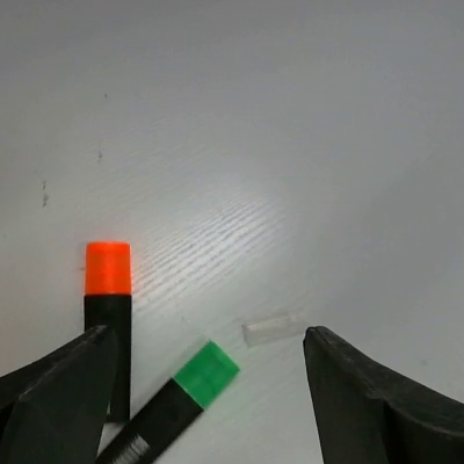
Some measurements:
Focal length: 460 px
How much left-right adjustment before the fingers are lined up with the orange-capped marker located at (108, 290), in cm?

left 6.2 cm

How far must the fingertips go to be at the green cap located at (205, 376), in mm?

117 mm

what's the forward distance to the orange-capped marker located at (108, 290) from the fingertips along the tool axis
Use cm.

8.1 cm

